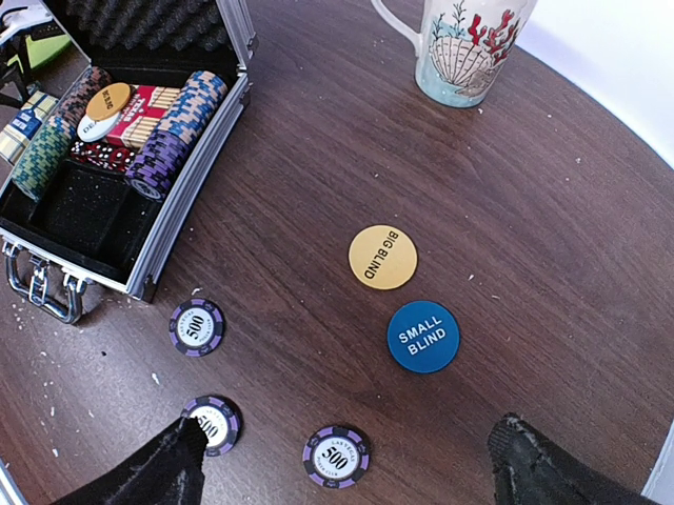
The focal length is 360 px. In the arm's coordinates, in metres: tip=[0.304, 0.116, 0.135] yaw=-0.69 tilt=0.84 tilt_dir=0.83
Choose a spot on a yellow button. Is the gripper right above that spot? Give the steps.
Yellow button: at (382, 253)
Going straight down, the gripper lands at: (337, 421)
Gap right in the picture ≈ 0.032 m
Gap up in the picture ≈ 0.113 m
Picture right, in the arm's axes = (cos(yaw), sin(yaw)) = (cos(-0.69), sin(-0.69)) = (0.771, -0.637)
Picture up, in the arm's axes = (-sin(yaw), cos(yaw)) = (0.637, 0.771)
Move = gap right × picture right + gap up × picture up = 0.032 × (0.771, -0.637) + 0.113 × (0.637, 0.771) = (0.097, 0.067) m
New position = tip + move = (0.304, 0.116) + (0.097, 0.067) = (0.401, 0.183) m
Distance to move = √(0.097² + 0.067²) = 0.118 m
Lined up (within 0.02 m)? 0.118 ≥ 0.02, so no
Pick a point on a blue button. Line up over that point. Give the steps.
Blue button: at (424, 337)
Going straight down, the gripper lands at: (337, 421)
Gap right in the picture ≈ 0.058 m
Gap up in the picture ≈ 0.053 m
Picture right, in the arm's axes = (cos(yaw), sin(yaw)) = (cos(-0.69), sin(-0.69)) = (0.771, -0.637)
Picture up, in the arm's axes = (-sin(yaw), cos(yaw)) = (0.637, 0.771)
Move = gap right × picture right + gap up × picture up = 0.058 × (0.771, -0.637) + 0.053 × (0.637, 0.771) = (0.078, 0.004) m
New position = tip + move = (0.304, 0.116) + (0.078, 0.004) = (0.382, 0.120) m
Distance to move = √(0.078² + 0.004²) = 0.078 m
Lined up to begin with (within 0.02 m)? 0.078 ≥ 0.02, so no
